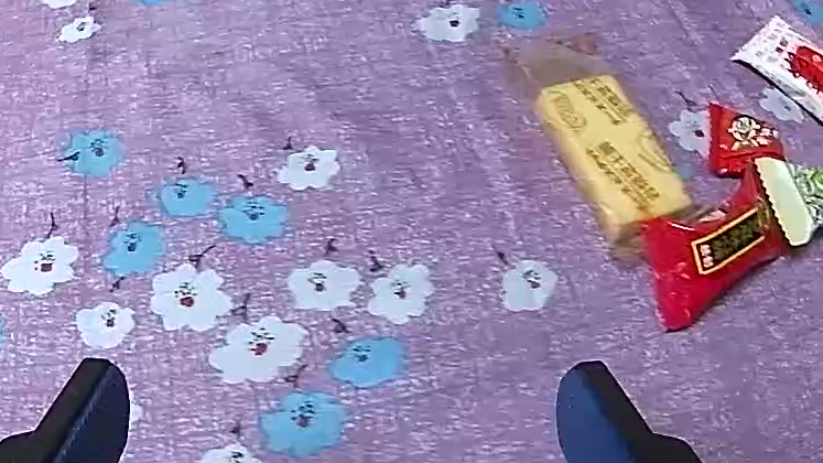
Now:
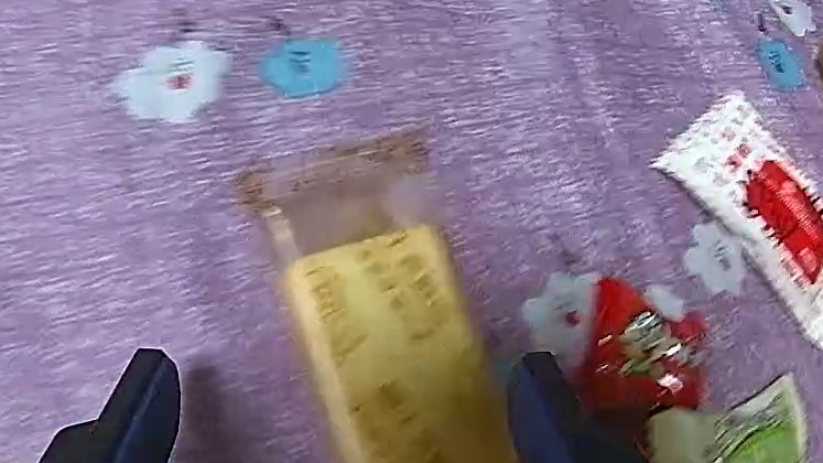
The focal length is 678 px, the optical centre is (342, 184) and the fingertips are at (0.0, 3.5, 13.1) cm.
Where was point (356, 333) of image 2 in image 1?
[582, 120]
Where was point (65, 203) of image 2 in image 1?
[398, 79]
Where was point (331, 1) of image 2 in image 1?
out of view
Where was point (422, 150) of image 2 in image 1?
[596, 47]
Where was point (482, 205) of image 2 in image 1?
[633, 78]
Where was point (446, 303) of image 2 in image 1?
[627, 107]
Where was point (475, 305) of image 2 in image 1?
[642, 116]
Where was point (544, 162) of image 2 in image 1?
[665, 57]
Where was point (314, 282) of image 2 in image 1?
[553, 97]
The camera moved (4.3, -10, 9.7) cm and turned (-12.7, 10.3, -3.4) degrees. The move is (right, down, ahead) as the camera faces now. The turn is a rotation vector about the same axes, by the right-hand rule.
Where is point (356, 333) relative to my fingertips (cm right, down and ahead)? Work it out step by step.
In image 1: (582, 120)
Lens distortion: small
With the camera's turn undone = (582, 120) rotated by (12.7, -10.3, 3.4) degrees = (466, -20)
Parallax in y = -20 - 333 = -353 px
Pixels from centre = -20 - 184 = -204 px
Depth = (focal length × move down - pixels from centre × move ahead) / parallax = (678 × (-10) - (-204) × 9.7) / (-353) = (-6780 - (-1978.8)) / (-353) = -4801.2 / (-353) = 13.6 cm
Right of the camera = (x - centre x) × depth / focal length = (356 - 342) × 13.6 / 678 = 0.3 cm
Down from the camera = (y - centre y) × depth / focal length = (333 - 184) × 13.6 / 678 = 3.0 cm
From the fingertips = (right, down, depth) - fingertips = (0.3, 3.0, 13.6) - (0.0, 3.5, 13.1) = (0.3, -0.5, 0.5) cm
Between the fingers? maybe
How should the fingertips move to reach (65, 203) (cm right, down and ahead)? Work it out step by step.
In image 1: (398, 79)
Lens distortion: significant, but it mostly cancels in the depth
With the camera's turn undone = (398, 79) rotated by (12.7, -10.3, 3.4) degrees = (286, -83)
Parallax in y = -83 - 203 = -286 px
Pixels from centre = -83 - 184 = -267 px
Depth = (focal length × move down - pixels from centre × move ahead) / parallax = (678 × (-10) - (-267) × 9.7) / (-286) = (-6780 - (-2589.9)) / (-286) = -4190.1 / (-286) = 14.7 cm
Right of the camera ≈ -6.4 cm
Down from the camera ≈ 0.4 cm
From the fingertips = (right, down, depth) - fingertips = (-6.4, 0.4, 14.7) - (0.0, 3.5, 13.1) = (-6.4, -3.1, 1.6) cm
Between the fingers? no
